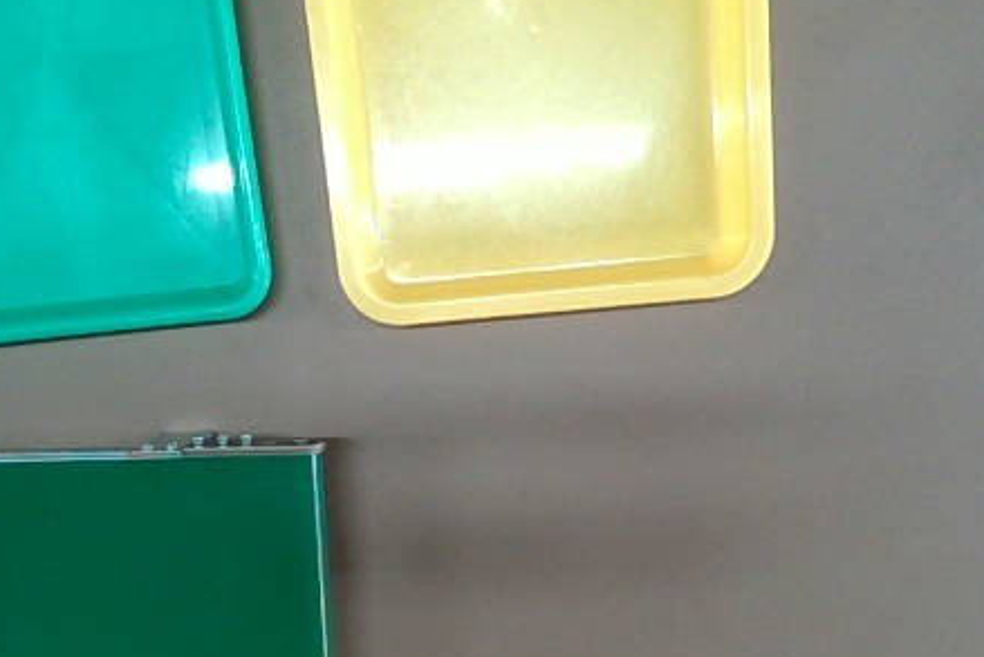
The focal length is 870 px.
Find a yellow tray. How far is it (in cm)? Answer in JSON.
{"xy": [541, 68], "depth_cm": 52.6}
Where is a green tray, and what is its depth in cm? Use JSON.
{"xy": [32, 54], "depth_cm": 53.1}
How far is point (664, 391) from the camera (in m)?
0.565
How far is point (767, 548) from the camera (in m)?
0.586
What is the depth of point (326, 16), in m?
0.507
